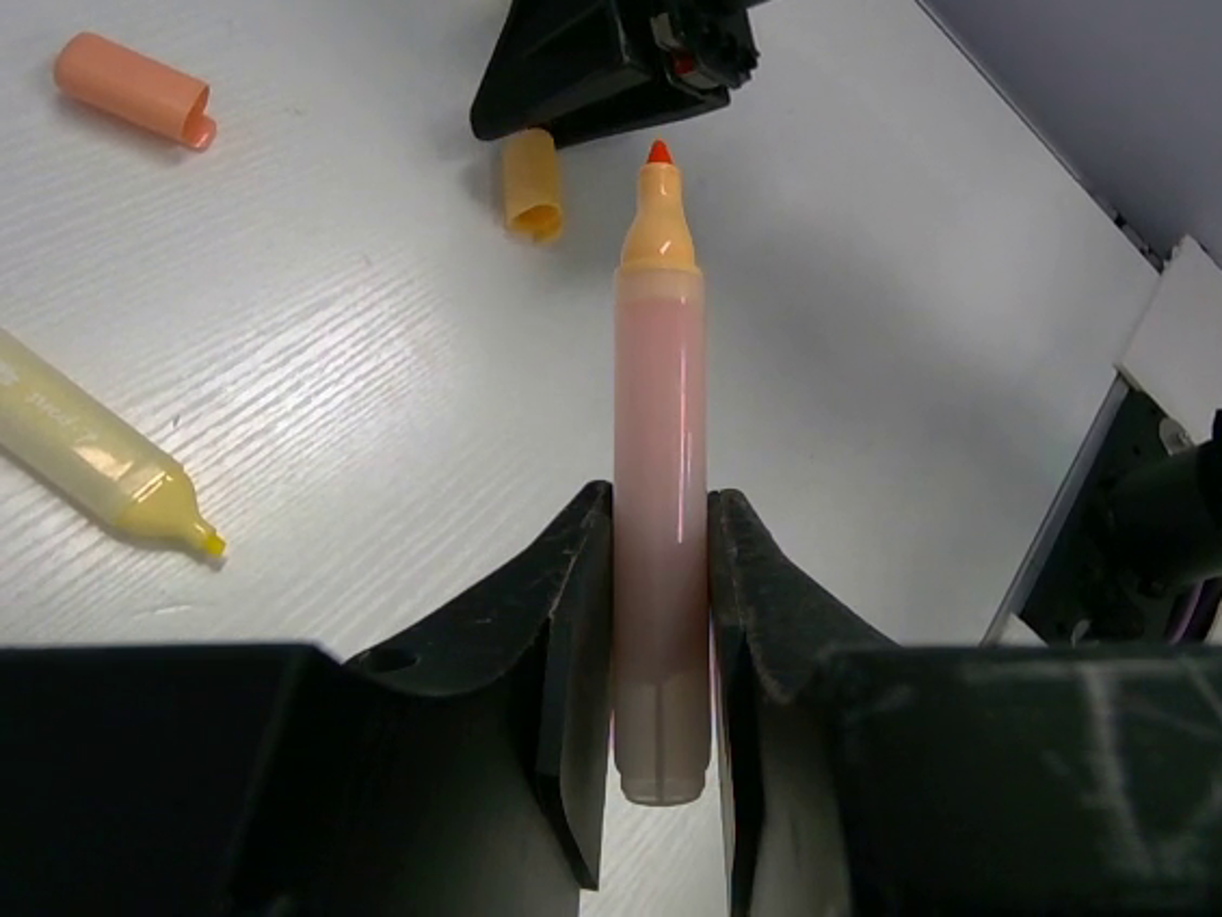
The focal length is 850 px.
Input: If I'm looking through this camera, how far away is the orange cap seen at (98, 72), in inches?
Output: Approximately 10.6in
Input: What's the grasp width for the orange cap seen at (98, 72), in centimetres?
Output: Approximately 2.3cm
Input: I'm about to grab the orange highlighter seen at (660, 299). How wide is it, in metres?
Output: Approximately 0.013m
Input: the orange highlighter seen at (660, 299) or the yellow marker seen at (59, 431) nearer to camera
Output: The orange highlighter
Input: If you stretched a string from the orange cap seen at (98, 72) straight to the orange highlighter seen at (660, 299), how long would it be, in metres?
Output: Approximately 0.252m
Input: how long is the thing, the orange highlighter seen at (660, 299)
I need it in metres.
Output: Approximately 0.107m
